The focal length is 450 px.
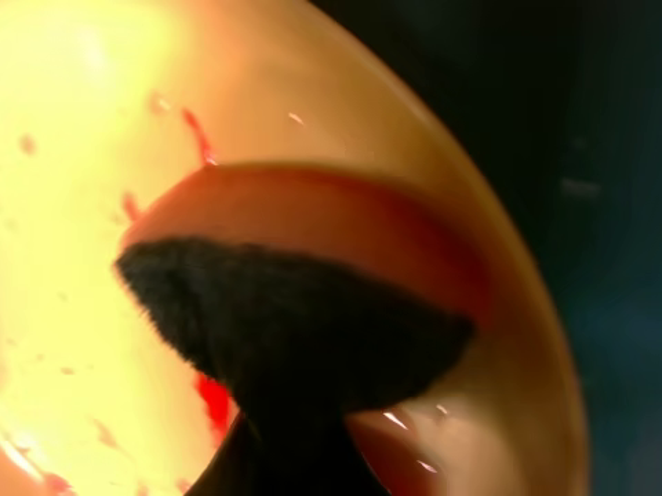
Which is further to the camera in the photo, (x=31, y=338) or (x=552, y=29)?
(x=31, y=338)

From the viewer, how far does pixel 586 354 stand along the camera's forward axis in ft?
0.286

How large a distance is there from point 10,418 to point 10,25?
0.125 m

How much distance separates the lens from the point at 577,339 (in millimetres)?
86

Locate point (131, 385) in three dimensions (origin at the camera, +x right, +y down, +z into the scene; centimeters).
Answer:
(-5.5, 3.8, 11.9)

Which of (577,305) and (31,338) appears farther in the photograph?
(31,338)

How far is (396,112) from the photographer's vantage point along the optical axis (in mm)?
78

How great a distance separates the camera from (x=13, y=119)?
9.6cm

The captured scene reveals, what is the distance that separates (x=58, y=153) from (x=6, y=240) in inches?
1.35

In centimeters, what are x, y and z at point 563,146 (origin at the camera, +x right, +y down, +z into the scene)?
(3.7, -1.6, 7.5)

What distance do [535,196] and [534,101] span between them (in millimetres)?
16

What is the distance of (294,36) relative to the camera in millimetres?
76

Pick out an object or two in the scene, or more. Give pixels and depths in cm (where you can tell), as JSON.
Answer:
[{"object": "plate", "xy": [32, 207], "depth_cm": 10.4}, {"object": "sponge", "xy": [293, 310]}]

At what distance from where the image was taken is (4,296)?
0.393 feet

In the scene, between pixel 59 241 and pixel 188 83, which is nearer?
pixel 188 83

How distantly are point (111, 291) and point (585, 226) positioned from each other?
0.103m

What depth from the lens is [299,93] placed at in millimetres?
80

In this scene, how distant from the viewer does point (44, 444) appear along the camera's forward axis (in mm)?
141
